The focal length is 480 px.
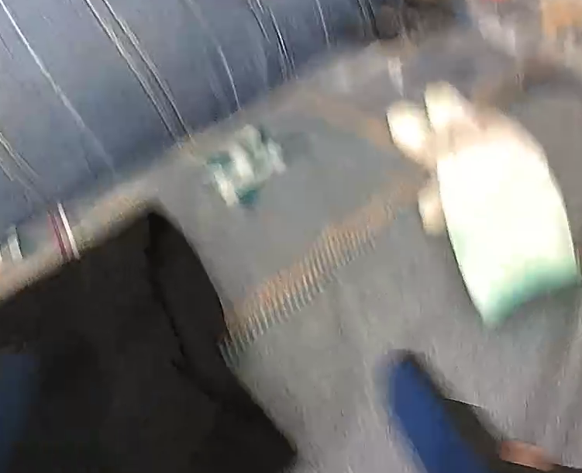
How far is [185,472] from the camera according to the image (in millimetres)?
195

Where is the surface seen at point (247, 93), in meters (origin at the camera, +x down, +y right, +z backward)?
(-0.147, -0.042, -0.473)

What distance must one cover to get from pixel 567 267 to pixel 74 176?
417 mm

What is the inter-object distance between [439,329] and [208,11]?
0.367 meters

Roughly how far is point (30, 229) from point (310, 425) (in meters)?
0.338

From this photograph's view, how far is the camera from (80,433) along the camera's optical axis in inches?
8.49

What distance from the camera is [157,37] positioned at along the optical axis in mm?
413

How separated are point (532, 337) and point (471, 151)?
0.112 metres

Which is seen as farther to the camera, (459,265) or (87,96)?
(87,96)

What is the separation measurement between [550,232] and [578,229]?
44mm

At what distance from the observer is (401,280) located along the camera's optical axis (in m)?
0.243

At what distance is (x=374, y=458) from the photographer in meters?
0.186

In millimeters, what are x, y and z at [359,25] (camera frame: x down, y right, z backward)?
(-233, 85, -497)

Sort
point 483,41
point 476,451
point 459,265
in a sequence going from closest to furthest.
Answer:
point 476,451 → point 459,265 → point 483,41

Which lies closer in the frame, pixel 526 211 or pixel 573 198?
pixel 526 211

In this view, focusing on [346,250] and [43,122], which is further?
[43,122]

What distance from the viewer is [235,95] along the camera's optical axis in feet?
1.536

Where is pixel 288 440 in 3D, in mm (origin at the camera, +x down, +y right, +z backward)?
(91, 2, -201)

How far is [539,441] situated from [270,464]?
0.119 meters

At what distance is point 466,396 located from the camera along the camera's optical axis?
194 mm

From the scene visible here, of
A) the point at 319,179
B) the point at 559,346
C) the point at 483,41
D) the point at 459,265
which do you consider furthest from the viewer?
the point at 483,41

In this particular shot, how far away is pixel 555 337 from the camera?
199 mm

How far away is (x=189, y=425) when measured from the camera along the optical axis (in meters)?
0.212
